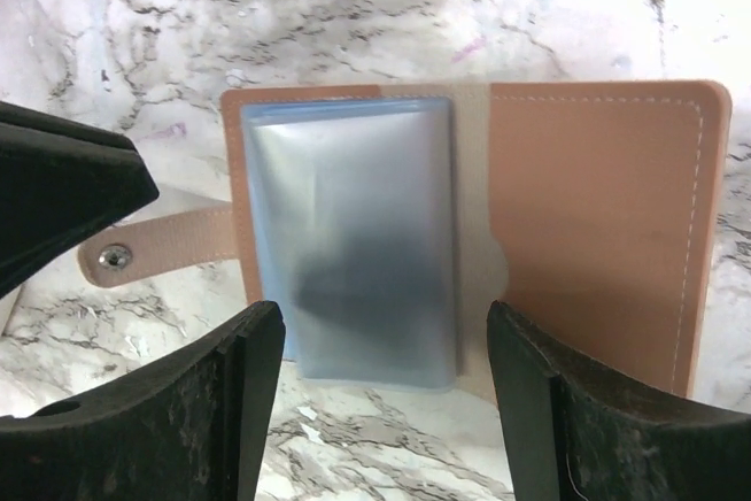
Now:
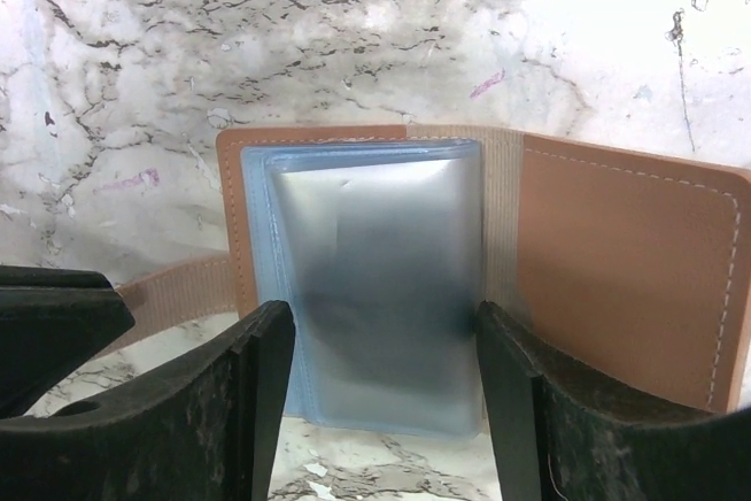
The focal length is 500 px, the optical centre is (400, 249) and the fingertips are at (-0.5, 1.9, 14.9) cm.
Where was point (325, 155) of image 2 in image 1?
[303, 111]
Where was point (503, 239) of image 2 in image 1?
[474, 190]
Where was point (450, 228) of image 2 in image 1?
[419, 184]
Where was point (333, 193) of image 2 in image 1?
[310, 147]
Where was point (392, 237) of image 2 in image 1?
[366, 190]
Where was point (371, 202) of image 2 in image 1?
[344, 155]
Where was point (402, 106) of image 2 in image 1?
[390, 70]
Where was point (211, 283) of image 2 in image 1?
[219, 230]
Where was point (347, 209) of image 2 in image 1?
[323, 162]
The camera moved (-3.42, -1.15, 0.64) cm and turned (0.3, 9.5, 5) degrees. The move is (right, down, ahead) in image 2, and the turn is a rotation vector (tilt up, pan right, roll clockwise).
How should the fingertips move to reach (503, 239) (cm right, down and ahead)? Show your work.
Same point in image 1: (474, 190)
Lens distortion: small
Corrected for the turn = (474, 190) rotated by (-0.3, -9.5, -5) degrees = (385, 191)
Parallax in x = 385 - 503 = -118 px
Pixels from centre = 385 - 400 = -15 px
Depth = (focal length · move right - pixels from centre · move ahead) / parallax = (500 · (-3.42) - (-15) · 0.64) / (-118) = (-1710 - (-9.6)) / (-118) = -1700.4 / (-118) = 14.4 cm
Right of the camera = (x - centre x) · depth / focal length = (503 - 400) · 14.4 / 500 = 3.0 cm
Down from the camera = (y - centre y) · depth / focal length = (239 - 249) · 14.4 / 500 = -0.3 cm
Offset = (right, down, depth) - fingertips = (3.0, -0.3, 14.4) - (-0.5, 1.9, 14.9) = (3.5, -2.2, -0.5) cm
Between the fingers? maybe
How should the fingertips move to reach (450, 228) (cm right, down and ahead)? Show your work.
Same point in image 1: (419, 184)
Lens distortion: small
Corrected for the turn = (419, 184) rotated by (-0.3, -9.5, -5) degrees = (330, 188)
Parallax in x = 330 - 450 = -120 px
Pixels from centre = 330 - 400 = -70 px
Depth = (focal length · move right - pixels from centre · move ahead) / parallax = (500 · (-3.42) - (-70) · 0.64) / (-120) = (-1710 - (-44.8)) / (-120) = -1665.2 / (-120) = 13.9 cm
Right of the camera = (x - centre x) · depth / focal length = (450 - 400) · 13.9 / 500 = 1.4 cm
Down from the camera = (y - centre y) · depth / focal length = (228 - 249) · 13.9 / 500 = -0.6 cm
Offset = (right, down, depth) - fingertips = (1.4, -0.6, 13.9) - (-0.5, 1.9, 14.9) = (1.9, -2.5, -1.0) cm
Between the fingers? no
